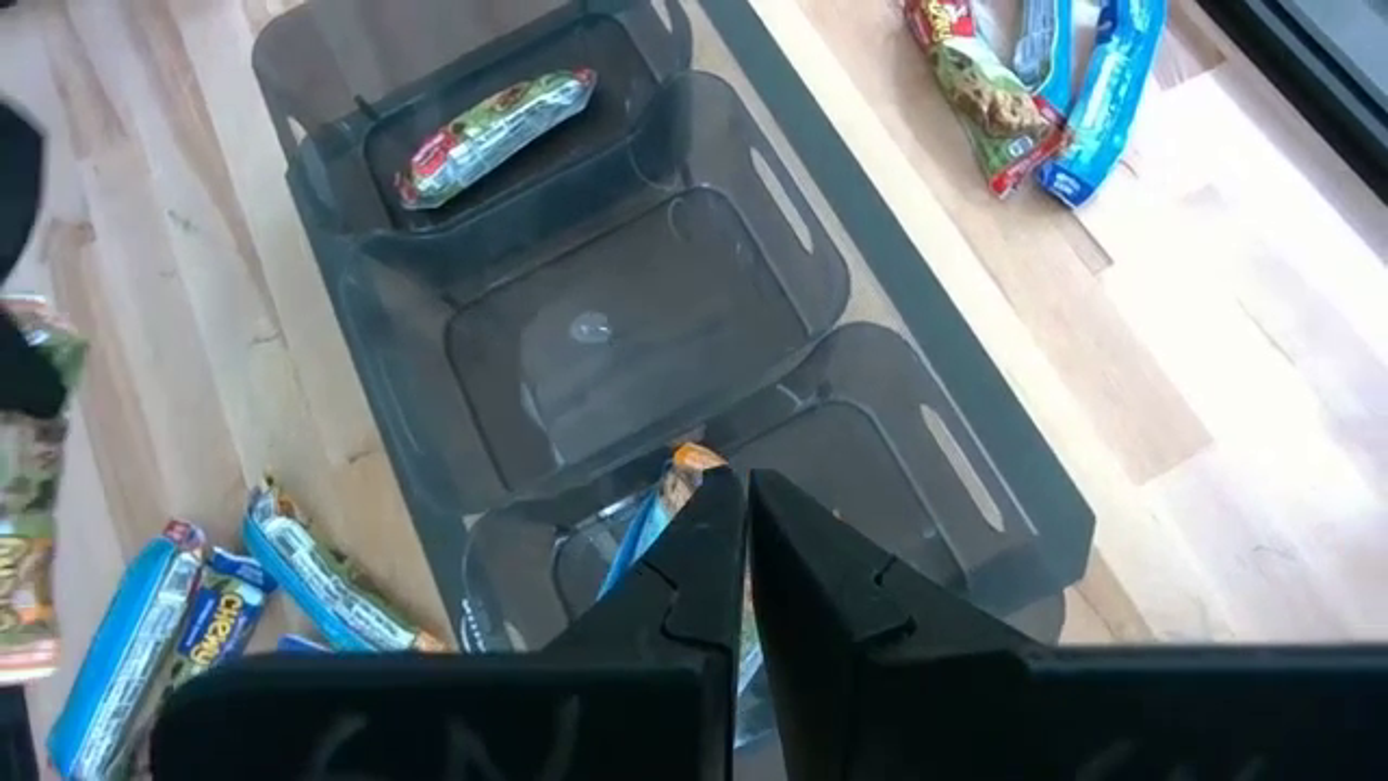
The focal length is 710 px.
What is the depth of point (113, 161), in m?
0.44
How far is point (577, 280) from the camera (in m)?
0.38
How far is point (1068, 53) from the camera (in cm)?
36.5
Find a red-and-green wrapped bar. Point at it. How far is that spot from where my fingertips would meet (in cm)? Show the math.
Where the fingertips would meet: pixel (758, 507), depth ≈ 10.9 cm
Red-and-green wrapped bar: pixel (489, 126), depth ≈ 38.2 cm
Forward = object depth − fingertip depth = 38.2 − 10.9 = 27.3 cm
Right of the fingertips ≈ -11.9 cm
Down from the fingertips ≈ -15.9 cm
Straight-line distance = √(forward² + right² + down²) = √(27.3² + (-11.9)² + (-15.9)²) = 33.8 cm
